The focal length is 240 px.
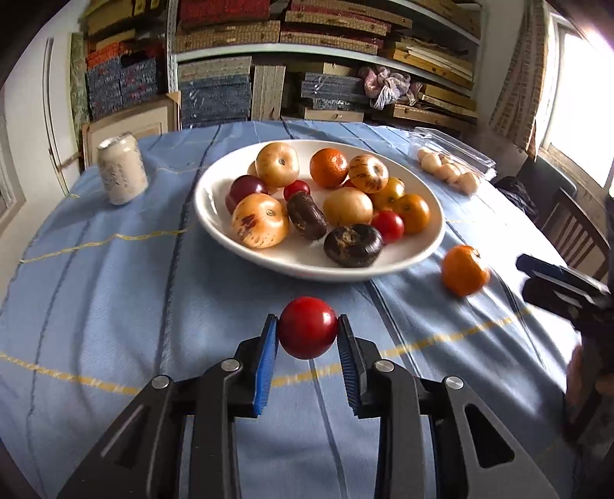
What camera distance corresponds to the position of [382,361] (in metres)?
0.080

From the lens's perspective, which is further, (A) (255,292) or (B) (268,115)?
(B) (268,115)

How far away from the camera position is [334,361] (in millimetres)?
141

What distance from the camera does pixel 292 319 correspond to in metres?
0.113

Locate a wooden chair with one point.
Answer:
[575,230]

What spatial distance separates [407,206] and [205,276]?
0.186 m

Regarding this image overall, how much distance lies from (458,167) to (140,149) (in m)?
0.682

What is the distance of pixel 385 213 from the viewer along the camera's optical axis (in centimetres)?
19.6

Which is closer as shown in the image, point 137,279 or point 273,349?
point 273,349

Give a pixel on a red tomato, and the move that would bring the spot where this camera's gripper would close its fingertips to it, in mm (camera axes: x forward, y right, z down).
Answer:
(307, 327), offset (-20, 0, -3)

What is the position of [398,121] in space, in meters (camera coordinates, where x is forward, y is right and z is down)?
(1.160, 0.539, -0.832)

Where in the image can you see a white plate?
[238,245]

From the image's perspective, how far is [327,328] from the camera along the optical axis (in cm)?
11.2

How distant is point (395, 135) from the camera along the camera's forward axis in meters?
0.572

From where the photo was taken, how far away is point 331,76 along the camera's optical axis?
39.39 inches

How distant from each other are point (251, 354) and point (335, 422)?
0.236 ft

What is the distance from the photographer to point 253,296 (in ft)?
0.557

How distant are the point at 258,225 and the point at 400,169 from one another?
223 millimetres

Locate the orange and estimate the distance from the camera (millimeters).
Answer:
[464,270], 165 millimeters

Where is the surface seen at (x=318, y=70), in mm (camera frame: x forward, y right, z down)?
(977, 59, -1040)

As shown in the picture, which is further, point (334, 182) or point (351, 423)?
point (334, 182)
